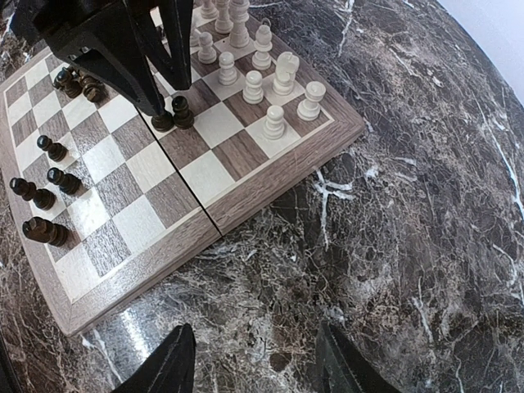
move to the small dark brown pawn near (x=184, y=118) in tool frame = 5.0 centimetres to the left, 5.6 centimetres up, 13.4 centimetres forward
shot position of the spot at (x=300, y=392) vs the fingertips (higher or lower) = lower
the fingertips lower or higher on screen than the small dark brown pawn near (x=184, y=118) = lower
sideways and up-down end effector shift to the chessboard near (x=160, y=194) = 6.5 centimetres to the left, 0.9 centimetres up
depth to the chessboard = 18.6 centimetres
